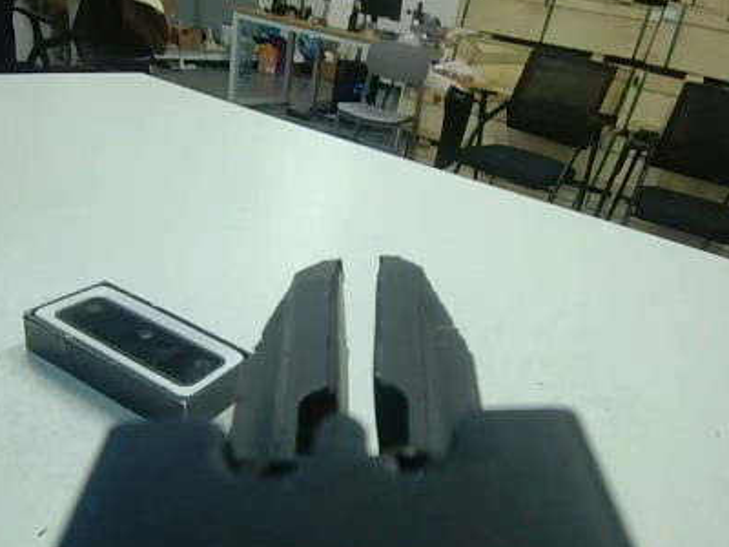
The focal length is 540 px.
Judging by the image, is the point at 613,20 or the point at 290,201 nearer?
the point at 290,201

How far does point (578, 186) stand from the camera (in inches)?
109.60

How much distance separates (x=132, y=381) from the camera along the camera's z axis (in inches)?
9.33

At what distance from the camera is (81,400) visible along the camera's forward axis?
0.800 feet

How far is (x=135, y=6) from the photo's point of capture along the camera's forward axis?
7.472 ft

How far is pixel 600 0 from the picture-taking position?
2.708 meters

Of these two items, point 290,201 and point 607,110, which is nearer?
point 290,201

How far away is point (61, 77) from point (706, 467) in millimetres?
917

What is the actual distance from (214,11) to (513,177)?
11.639 feet

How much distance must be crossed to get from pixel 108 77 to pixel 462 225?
2.153ft

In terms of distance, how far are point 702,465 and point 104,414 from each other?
305 millimetres

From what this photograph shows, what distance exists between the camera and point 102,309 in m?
0.274

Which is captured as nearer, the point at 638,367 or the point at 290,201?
the point at 638,367

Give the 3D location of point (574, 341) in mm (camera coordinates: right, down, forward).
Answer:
(150, 49, 385)

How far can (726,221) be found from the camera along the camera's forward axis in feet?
7.043

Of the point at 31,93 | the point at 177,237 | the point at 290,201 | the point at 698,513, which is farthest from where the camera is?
the point at 31,93

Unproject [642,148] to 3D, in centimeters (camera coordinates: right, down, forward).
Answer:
(125.3, -56.2, 247.4)

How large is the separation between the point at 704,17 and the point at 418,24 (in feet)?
6.394

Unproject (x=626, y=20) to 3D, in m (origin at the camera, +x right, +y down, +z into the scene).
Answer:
(1.255, -1.210, 2.648)

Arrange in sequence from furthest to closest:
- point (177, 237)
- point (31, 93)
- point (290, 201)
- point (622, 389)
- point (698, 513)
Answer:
point (31, 93) > point (290, 201) > point (177, 237) > point (622, 389) > point (698, 513)

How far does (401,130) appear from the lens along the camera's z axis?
3286mm

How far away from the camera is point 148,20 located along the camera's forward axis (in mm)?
2330

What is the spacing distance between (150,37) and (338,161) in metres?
2.090
